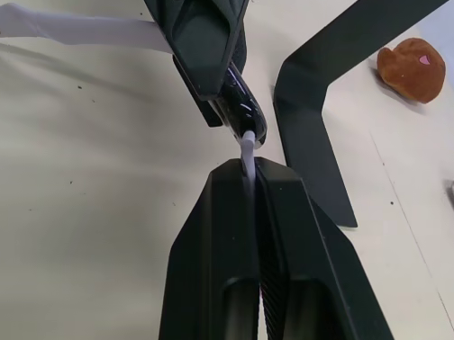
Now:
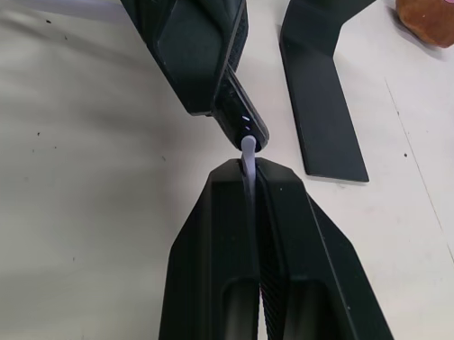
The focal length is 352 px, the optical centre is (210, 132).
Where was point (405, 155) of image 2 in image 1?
[392, 203]
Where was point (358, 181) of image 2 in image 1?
[346, 226]
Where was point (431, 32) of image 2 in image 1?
[411, 90]
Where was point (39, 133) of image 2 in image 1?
[70, 181]
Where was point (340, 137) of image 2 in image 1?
[329, 185]
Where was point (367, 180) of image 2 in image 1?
[355, 225]
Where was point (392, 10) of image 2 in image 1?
[375, 70]
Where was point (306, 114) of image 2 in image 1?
[298, 165]
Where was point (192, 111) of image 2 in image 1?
moved
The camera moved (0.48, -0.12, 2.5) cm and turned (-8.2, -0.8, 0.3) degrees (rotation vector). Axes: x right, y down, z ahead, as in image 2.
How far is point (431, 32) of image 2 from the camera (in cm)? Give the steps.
Same point in image 1: (411, 90)
Lens distortion: too large to triangulate
Depth by eye ≈ 38.1 cm
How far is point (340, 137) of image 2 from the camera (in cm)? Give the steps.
Same point in image 1: (329, 185)
Lens distortion: small
With the camera's turn undone = (329, 185) rotated by (8.2, 0.8, -0.3) degrees = (333, 134)
Disparity in x = 333 − 340 = -7 px, too small to triangulate
Depth by eye ≈ 22.6 cm
